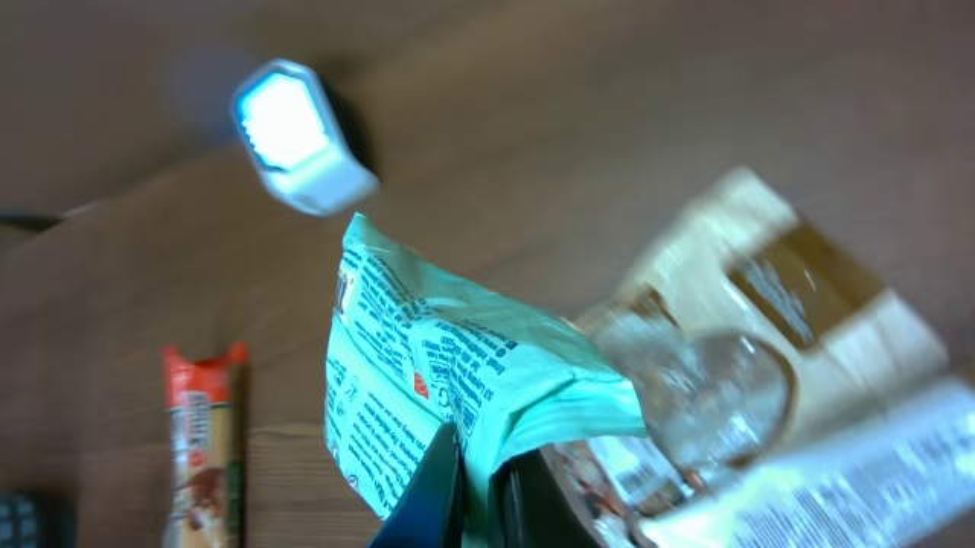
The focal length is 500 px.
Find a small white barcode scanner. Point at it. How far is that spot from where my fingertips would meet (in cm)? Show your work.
Where the fingertips would meet: at (482, 453), depth ≈ 9.5 cm
Small white barcode scanner: at (316, 177), depth ≈ 47.5 cm
Ahead = object depth − fingertip depth = 47.5 − 9.5 = 38.0 cm
Right of the fingertips ≈ -16.1 cm
Down from the fingertips ≈ -12.6 cm
Total distance = √(ahead² + right² + down²) = √(38.0² + (-16.1)² + (-12.6)²) = 43.2 cm
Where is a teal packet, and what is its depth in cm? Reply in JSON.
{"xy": [448, 352], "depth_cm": 9.6}
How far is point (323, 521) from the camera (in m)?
0.452
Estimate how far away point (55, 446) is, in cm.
68.3
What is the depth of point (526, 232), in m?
0.422
